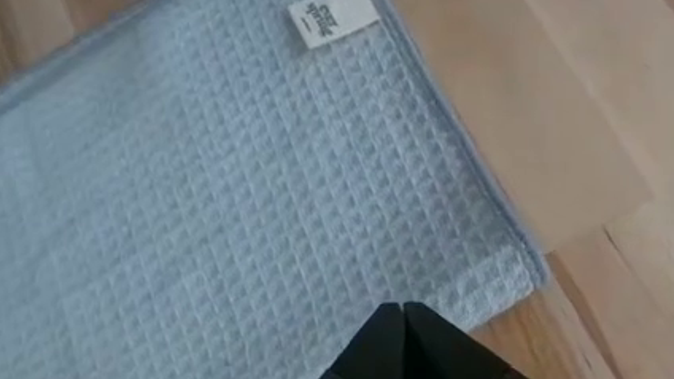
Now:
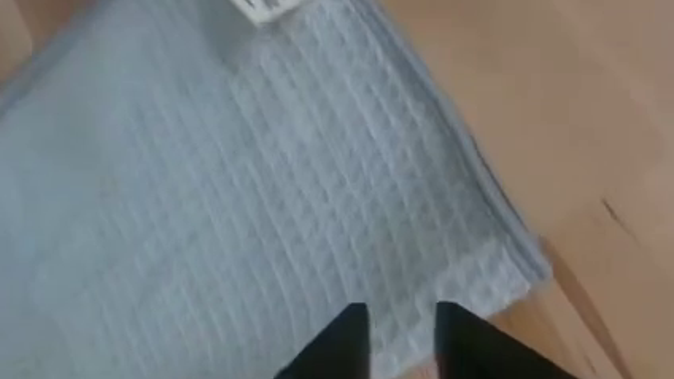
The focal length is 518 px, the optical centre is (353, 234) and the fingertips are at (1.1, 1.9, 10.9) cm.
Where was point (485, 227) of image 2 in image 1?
[502, 236]
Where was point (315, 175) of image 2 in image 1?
[344, 184]
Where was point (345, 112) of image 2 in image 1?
[376, 131]
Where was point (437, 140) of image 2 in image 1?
[459, 165]
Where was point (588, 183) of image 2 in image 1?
[589, 210]
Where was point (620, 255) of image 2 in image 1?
[614, 270]
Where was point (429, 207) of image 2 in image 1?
[449, 219]
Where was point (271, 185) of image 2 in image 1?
[302, 189]
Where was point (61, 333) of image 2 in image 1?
[66, 317]
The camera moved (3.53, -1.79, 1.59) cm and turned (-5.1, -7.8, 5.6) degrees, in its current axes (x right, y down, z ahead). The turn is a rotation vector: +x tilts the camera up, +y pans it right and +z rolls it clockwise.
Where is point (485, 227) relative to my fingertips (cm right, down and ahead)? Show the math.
Same point in image 1: (502, 236)
Lens distortion: small
Without the rotation = (502, 236) rotated by (5.1, 7.8, -5.6) degrees = (580, 170)
Parallax in x = 580 − 485 = 95 px
Pixels from centre = 580 − 353 = 227 px
Depth = (focal length × move right − pixels from centre × move ahead) / parallax = (518 × 3.53 − 227 × 1.59) / 95 = (1828.54 − 360.93) / 95 = 1467.61 / 95 = 15.4 cm
Right of the camera = (x − centre x) × depth / focal length = (485 − 353) × 15.4 / 518 = 3.9 cm
Down from the camera = (y − centre y) × depth / focal length = (227 − 234) × 15.4 / 518 = -0.2 cm
Offset = (right, down, depth) − fingertips = (3.9, -0.2, 15.4) − (1.1, 1.9, 10.9) = (2.8, -2.1, 4.5) cm
If I closed now, would that point be between the fingertips? no
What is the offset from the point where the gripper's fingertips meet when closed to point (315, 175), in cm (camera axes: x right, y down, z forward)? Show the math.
Same point in image 1: (344, 184)
Lens distortion: small
Without the rotation = (344, 184) rotated by (5.1, 7.8, -5.6) degrees = (408, 134)
Parallax in x = 408 − 315 = 93 px
Pixels from centre = 408 − 353 = 55 px
Depth = (focal length × move right − pixels from centre × move ahead) / parallax = (518 × 3.53 − 55 × 1.59) / 93 = (1828.54 − 87.45) / 93 = 1741.09 / 93 = 18.7 cm
Right of the camera = (x − centre x) × depth / focal length = (315 − 353) × 18.7 / 518 = -1.4 cm
Down from the camera = (y − centre y) × depth / focal length = (175 − 234) × 18.7 / 518 = -2.1 cm
Offset = (right, down, depth) − fingertips = (-1.4, -2.1, 18.7) − (1.1, 1.9, 10.9) = (-2.5, -4.0, 7.8) cm
If I closed now, would that point be between the fingertips? no
